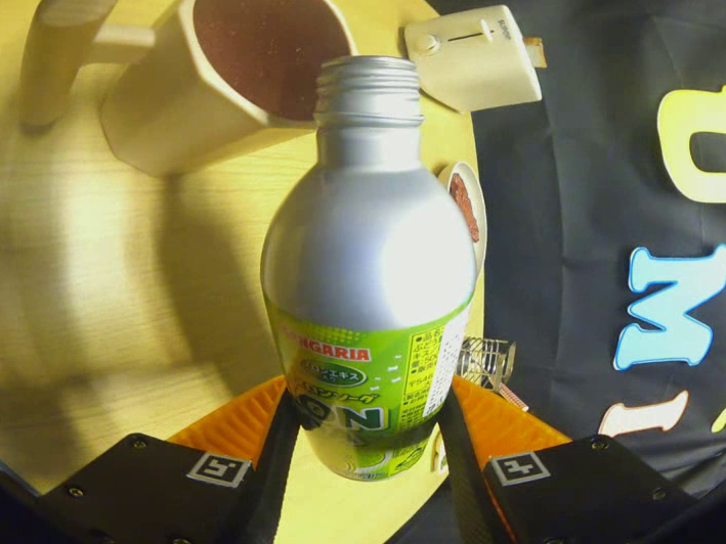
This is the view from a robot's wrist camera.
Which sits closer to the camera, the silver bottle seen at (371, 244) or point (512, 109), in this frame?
silver bottle seen at (371, 244)

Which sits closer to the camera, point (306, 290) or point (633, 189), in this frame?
point (306, 290)

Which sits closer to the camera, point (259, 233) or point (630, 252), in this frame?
point (259, 233)

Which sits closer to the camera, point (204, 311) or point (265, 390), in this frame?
point (265, 390)

